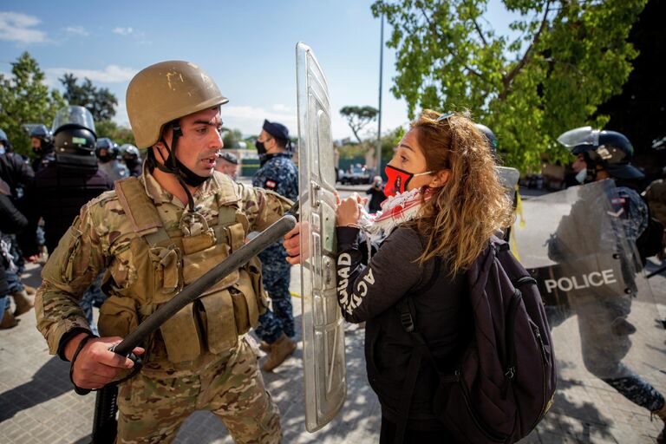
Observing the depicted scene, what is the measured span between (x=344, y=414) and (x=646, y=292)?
2315mm

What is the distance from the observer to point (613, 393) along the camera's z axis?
2.99 metres

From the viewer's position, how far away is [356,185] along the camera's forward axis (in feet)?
93.5

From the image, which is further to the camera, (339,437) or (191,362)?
(339,437)

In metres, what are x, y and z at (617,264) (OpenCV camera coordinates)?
(1.94, 0.29, 2.39)

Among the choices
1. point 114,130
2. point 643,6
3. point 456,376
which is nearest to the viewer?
point 456,376

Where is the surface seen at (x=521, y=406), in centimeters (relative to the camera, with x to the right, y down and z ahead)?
(67, 66, 125)

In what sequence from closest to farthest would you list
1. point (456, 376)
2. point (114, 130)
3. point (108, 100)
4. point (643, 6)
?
point (456, 376), point (643, 6), point (114, 130), point (108, 100)

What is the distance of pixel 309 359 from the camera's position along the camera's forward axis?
123 centimetres

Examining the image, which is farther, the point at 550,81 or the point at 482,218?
the point at 550,81

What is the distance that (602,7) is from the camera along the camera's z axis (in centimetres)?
363

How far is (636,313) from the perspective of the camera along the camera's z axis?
92.8 inches

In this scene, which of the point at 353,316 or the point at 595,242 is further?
the point at 595,242

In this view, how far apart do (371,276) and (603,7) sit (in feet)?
14.0

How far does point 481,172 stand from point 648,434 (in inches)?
105

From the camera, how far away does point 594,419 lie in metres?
2.67

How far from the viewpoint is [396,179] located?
1.50m

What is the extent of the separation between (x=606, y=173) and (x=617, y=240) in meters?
0.70

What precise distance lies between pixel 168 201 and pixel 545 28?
436 cm

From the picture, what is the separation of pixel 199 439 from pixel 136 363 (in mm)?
1489

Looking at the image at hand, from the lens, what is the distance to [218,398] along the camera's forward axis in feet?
5.65

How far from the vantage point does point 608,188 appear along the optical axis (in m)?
2.50

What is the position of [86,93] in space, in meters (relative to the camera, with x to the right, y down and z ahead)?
(-46.03, -24.03, 65.50)
